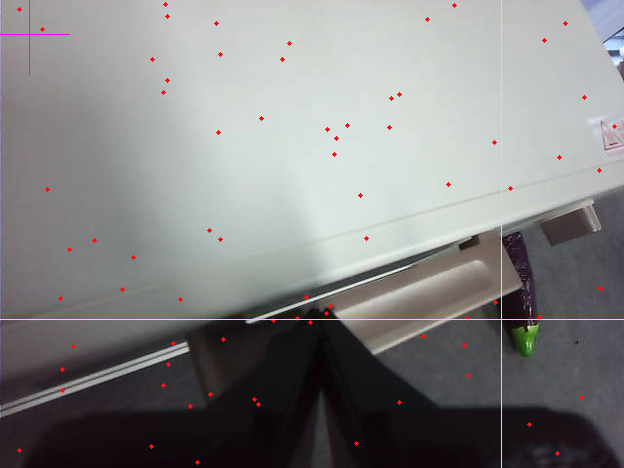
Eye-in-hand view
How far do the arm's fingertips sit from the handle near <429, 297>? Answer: Approx. 5.5cm.
